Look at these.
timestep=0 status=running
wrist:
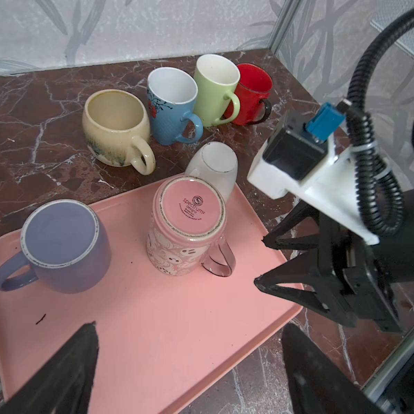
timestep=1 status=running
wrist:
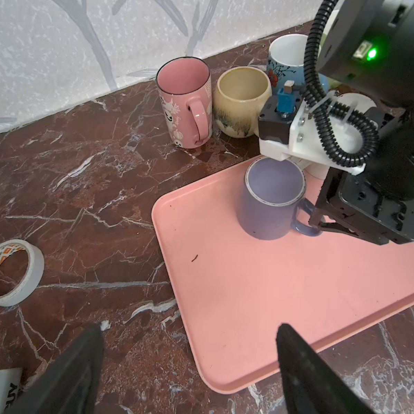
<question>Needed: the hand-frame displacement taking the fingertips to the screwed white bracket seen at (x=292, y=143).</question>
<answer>0.090 m right, 0.043 m up, 0.142 m forward</answer>
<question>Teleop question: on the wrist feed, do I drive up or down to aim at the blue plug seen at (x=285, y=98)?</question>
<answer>Up</answer>
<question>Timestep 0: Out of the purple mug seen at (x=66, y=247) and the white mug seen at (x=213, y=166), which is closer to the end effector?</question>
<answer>The purple mug</answer>
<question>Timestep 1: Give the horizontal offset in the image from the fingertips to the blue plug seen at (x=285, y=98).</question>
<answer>0.080 m right</answer>
